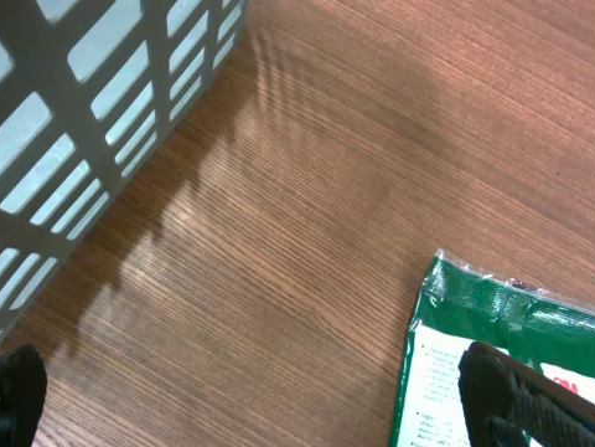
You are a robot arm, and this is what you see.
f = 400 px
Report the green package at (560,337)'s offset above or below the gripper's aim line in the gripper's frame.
Move the gripper 0.092 m down.
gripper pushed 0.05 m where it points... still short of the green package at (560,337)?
Yes
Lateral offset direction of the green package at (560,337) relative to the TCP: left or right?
It's right for the green package at (560,337).
